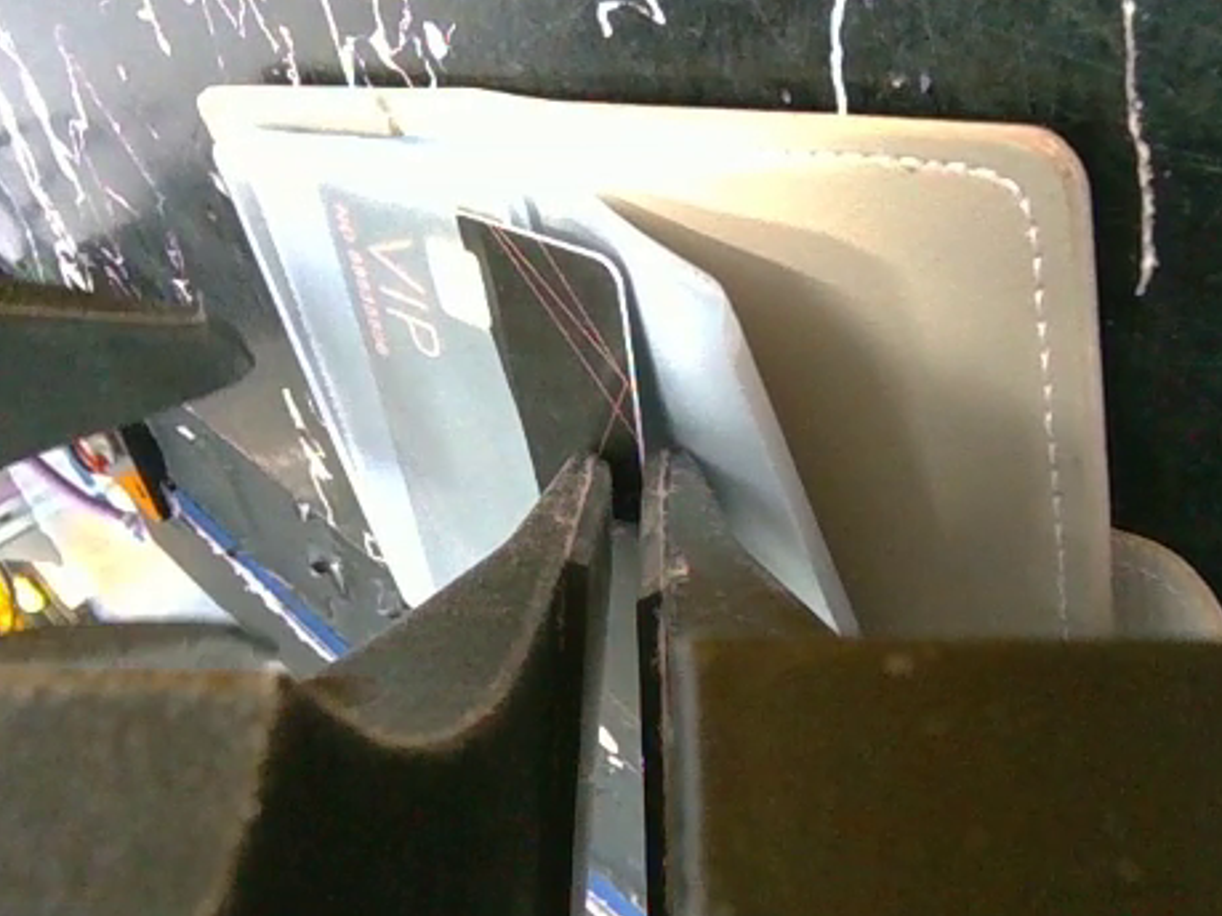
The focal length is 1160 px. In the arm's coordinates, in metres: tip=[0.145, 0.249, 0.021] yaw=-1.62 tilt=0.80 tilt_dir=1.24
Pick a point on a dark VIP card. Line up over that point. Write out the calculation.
Dark VIP card: pixel (547, 280)
Where the gripper would land: (680, 436)
Gap right in the image ≈ -0.016 m
Gap up in the image ≈ 0.021 m
Image right, in the arm's axes = (cos(yaw), sin(yaw)) = (cos(-1.62), sin(-1.62)) = (-0.049, -0.999)
Image up, in the arm's axes = (-sin(yaw), cos(yaw)) = (0.999, -0.049)
Move = gap right × image right + gap up × image up = -0.016 × (-0.049, -0.999) + 0.021 × (0.999, -0.049) = (0.022, 0.015) m
New position = tip + move = (0.145, 0.249) + (0.022, 0.015) = (0.167, 0.264) m
Distance to move = √(0.022² + 0.015²) = 0.027 m
Lined up to begin with (within 0.02 m)? 0.027 ≥ 0.02, so no
